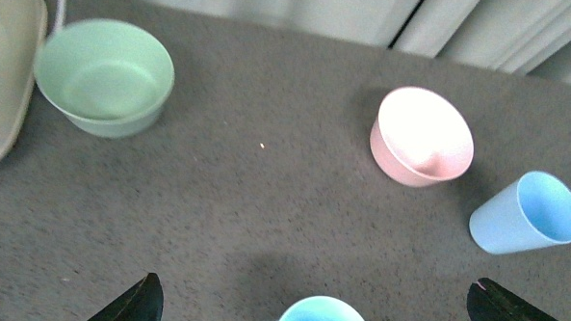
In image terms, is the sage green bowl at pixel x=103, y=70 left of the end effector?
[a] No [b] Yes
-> [b] Yes
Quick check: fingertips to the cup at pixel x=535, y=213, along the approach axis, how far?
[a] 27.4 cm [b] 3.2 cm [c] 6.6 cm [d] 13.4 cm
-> [a] 27.4 cm
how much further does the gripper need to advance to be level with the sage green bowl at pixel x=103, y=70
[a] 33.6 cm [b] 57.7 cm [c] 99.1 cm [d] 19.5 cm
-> [a] 33.6 cm
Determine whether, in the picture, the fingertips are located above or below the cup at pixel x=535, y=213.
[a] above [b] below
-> [b] below
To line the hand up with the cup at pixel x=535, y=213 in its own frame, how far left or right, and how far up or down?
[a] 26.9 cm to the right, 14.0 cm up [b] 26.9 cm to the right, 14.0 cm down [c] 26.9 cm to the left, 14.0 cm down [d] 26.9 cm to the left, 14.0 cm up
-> [b] 26.9 cm to the right, 14.0 cm down
